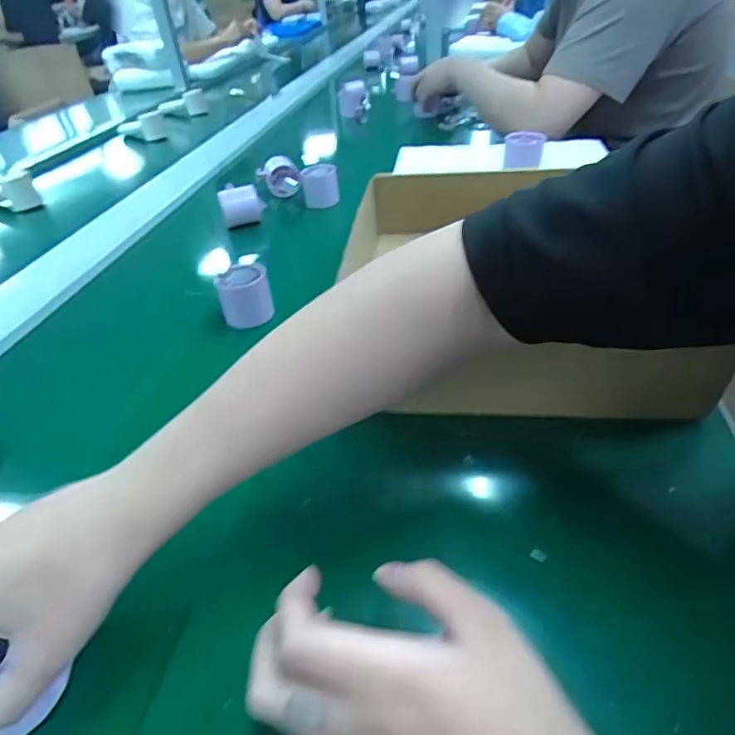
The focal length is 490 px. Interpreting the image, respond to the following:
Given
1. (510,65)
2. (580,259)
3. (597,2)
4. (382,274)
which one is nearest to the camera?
(580,259)

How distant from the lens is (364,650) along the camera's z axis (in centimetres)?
20.1

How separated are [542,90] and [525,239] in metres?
0.837

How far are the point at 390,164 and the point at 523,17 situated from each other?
2.669ft

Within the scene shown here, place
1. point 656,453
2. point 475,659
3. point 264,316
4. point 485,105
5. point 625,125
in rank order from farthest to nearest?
point 485,105
point 625,125
point 264,316
point 656,453
point 475,659

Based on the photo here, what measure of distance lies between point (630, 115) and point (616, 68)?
102mm

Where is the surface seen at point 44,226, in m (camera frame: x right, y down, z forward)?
(-0.657, -0.288, 1.006)

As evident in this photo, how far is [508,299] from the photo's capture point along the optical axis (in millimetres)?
256

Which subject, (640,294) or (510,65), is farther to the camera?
(510,65)

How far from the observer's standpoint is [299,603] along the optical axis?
216mm

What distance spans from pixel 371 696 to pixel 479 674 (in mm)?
43

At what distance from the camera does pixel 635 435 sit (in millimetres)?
382

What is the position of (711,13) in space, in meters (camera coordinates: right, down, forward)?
(0.644, -0.662, 0.926)

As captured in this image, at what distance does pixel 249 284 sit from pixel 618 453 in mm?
386

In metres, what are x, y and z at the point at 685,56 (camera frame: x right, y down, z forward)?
(0.601, -0.587, 0.935)

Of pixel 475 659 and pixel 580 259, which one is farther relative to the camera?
pixel 580 259

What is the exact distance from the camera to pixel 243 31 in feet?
7.602

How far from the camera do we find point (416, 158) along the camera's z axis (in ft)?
2.883

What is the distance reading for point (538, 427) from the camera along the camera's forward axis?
39.3 cm

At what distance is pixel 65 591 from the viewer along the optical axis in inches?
9.00

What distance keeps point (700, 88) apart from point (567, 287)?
1.064 meters

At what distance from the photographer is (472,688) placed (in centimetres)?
19.2

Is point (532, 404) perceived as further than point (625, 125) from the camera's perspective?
No
